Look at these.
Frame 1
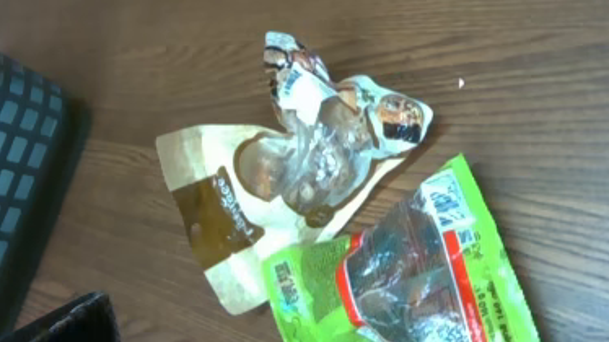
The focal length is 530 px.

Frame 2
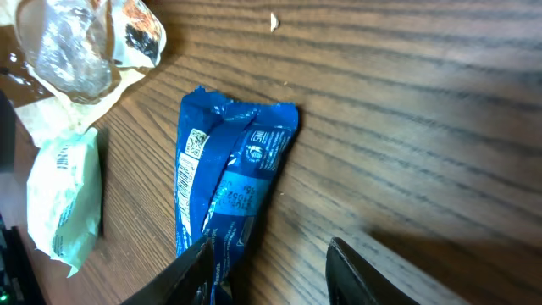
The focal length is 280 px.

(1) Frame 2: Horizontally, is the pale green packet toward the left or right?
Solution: left
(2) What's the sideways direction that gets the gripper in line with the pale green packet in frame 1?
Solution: right
